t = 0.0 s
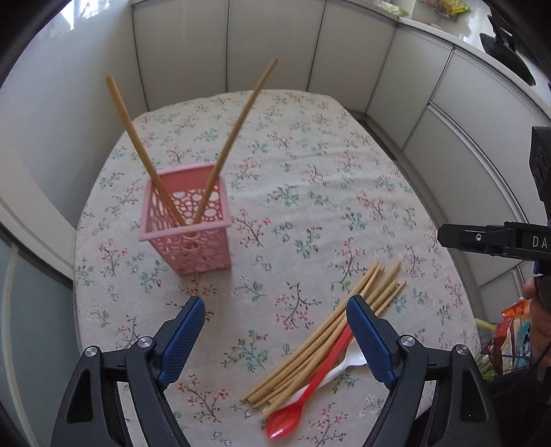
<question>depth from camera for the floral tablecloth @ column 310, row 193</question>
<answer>321 mm</answer>
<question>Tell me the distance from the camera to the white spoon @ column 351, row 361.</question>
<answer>203 mm</answer>
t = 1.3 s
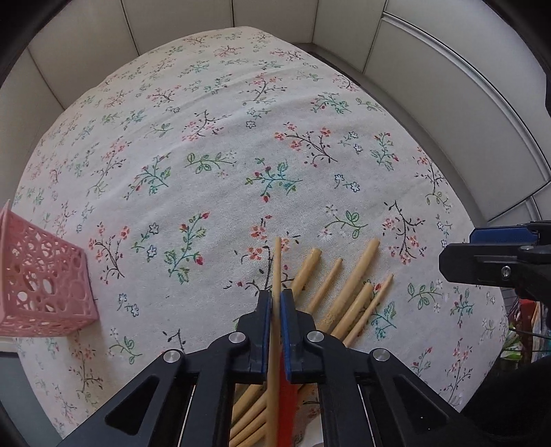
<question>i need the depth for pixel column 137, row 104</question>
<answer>205 mm</answer>
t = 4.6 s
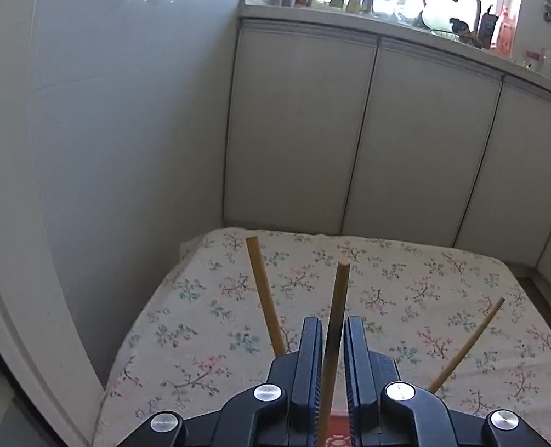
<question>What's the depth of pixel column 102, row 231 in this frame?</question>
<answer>473 mm</answer>
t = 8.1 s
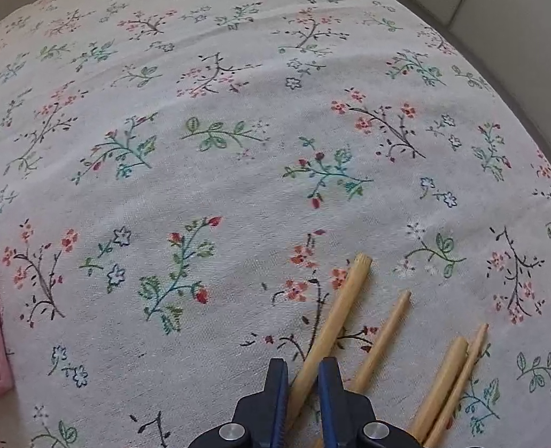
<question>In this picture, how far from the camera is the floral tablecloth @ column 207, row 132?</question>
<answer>172 mm</answer>
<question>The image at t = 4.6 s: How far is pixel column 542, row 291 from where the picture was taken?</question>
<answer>990 mm</answer>
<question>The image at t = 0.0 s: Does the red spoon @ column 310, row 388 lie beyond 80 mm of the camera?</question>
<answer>Yes</answer>
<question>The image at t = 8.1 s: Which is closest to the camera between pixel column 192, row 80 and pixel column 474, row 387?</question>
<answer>Pixel column 474, row 387</answer>
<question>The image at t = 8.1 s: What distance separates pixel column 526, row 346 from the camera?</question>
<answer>130 mm</answer>
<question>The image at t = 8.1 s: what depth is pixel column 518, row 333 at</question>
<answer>133 mm</answer>
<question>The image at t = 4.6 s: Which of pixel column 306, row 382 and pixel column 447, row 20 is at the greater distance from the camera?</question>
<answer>Pixel column 447, row 20</answer>
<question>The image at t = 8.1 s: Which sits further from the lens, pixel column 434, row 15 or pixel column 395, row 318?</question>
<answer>Pixel column 434, row 15</answer>
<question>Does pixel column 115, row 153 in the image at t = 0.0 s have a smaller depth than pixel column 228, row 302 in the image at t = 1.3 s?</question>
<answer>No</answer>
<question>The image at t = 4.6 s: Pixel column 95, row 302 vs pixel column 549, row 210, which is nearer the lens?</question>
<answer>Pixel column 95, row 302</answer>
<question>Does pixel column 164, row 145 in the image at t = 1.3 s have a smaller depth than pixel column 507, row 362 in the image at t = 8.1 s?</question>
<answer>No</answer>
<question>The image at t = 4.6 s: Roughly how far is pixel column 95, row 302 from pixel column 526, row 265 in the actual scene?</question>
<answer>1390 mm</answer>
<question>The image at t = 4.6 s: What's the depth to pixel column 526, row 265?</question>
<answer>1050 mm</answer>
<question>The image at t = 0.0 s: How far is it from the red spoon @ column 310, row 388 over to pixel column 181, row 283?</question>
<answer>188 mm</answer>
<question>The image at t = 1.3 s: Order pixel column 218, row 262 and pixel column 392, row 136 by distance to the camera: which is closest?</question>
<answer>Pixel column 218, row 262</answer>
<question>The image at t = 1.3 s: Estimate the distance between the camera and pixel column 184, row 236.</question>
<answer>149 mm</answer>
